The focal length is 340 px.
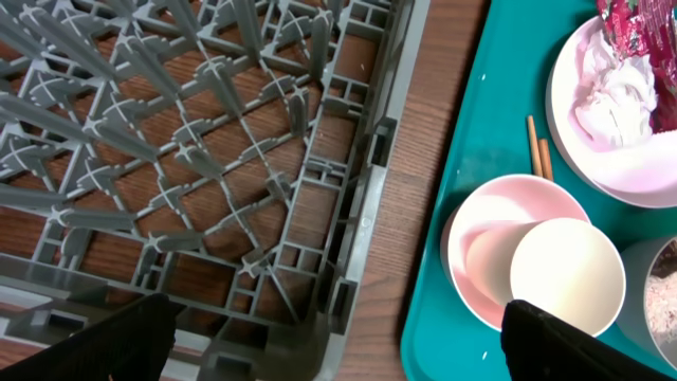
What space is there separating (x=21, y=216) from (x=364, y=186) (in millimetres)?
263

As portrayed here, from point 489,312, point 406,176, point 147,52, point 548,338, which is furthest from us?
point 406,176

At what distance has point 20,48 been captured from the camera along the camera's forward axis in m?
0.246

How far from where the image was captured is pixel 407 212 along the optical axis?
0.298 meters

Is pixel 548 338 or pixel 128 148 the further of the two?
pixel 128 148

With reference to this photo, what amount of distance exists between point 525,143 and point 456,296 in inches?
6.04

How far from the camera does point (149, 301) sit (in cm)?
8.5

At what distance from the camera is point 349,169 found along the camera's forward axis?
10.84 inches

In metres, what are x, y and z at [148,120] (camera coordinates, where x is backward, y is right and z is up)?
(-0.277, -0.155, 0.058)

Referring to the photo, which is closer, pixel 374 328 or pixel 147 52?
pixel 147 52

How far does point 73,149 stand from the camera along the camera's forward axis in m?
0.258

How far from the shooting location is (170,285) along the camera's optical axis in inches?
10.44

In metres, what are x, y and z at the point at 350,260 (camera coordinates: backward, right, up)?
(-0.186, 0.006, -0.037)

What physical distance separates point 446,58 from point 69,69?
31.4 centimetres

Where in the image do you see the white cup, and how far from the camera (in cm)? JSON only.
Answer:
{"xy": [567, 277], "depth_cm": 21.5}

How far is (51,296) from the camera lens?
0.200 m

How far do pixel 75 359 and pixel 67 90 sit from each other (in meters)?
0.274

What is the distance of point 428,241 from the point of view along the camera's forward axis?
0.284 m
